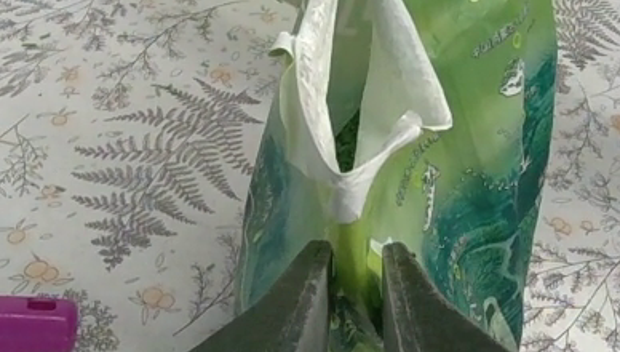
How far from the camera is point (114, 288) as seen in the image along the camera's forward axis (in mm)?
358

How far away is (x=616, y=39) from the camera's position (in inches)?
22.83

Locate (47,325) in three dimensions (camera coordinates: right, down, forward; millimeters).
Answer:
(-115, 66, 314)

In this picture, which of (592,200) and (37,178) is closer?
(37,178)

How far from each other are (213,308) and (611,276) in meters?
0.235

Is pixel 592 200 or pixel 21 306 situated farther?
pixel 592 200

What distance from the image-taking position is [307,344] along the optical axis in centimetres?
9.6

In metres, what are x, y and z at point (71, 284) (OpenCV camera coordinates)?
(-0.119, 0.054, 0.356)

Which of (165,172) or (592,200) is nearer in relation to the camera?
(165,172)

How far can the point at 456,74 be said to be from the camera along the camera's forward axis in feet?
0.660

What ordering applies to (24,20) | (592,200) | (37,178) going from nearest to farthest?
(37,178), (592,200), (24,20)

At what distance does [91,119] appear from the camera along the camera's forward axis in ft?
1.425

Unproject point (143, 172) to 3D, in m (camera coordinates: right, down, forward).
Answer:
(-0.097, -0.003, 0.412)

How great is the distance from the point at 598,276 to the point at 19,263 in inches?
12.71

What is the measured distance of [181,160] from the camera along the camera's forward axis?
0.421 m

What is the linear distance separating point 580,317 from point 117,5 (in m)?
0.384

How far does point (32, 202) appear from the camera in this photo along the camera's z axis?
387 mm

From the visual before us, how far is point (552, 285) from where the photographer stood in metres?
0.392

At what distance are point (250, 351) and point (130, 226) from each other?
310mm

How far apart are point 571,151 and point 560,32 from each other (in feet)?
0.486

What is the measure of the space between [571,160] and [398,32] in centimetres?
34.5

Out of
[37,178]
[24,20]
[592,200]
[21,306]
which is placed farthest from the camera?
[24,20]

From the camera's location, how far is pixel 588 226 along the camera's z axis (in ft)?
1.400
